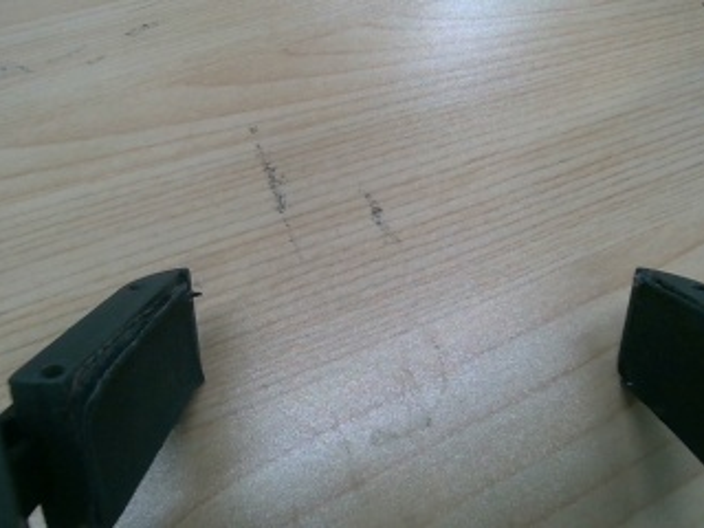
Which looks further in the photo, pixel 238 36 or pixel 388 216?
pixel 238 36

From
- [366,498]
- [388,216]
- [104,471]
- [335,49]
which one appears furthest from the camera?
[335,49]

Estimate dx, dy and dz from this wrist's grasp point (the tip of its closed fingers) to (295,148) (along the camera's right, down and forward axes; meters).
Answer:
(-0.026, -0.038, 0.015)

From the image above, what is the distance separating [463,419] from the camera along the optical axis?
9.6cm

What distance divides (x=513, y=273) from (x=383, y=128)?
0.053m

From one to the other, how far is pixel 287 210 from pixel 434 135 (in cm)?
4.5

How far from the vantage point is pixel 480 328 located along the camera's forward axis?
104mm

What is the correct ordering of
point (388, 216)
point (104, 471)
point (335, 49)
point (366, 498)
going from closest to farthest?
point (104, 471)
point (366, 498)
point (388, 216)
point (335, 49)

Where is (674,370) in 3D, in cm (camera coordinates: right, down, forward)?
(5.2, 1.7, 7.5)

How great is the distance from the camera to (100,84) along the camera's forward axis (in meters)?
0.140

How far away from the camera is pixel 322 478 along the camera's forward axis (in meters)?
0.091

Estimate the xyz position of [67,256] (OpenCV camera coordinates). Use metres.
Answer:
(-0.068, -0.002, 0.115)

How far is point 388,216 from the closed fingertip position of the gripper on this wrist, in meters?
0.020

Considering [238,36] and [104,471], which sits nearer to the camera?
[104,471]

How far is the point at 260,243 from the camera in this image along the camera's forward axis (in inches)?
4.54

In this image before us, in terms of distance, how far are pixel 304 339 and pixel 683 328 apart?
69 millimetres

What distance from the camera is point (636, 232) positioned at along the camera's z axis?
0.374 feet

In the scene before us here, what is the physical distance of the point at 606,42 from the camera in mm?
144

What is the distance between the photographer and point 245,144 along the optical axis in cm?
12.9

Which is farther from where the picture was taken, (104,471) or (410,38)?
(410,38)

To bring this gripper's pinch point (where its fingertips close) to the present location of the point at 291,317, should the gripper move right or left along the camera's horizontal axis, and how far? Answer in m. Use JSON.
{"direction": "left", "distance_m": 0.024}

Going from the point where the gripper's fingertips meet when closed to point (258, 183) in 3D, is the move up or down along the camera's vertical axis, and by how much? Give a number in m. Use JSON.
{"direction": "up", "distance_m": 0.028}

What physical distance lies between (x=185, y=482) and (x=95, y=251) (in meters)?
0.059

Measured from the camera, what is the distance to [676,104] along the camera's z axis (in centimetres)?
13.2

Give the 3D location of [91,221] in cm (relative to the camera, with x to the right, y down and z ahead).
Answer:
(-6.5, -1.1, 11.9)

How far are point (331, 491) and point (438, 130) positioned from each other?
0.305ft

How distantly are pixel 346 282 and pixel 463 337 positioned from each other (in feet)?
0.094
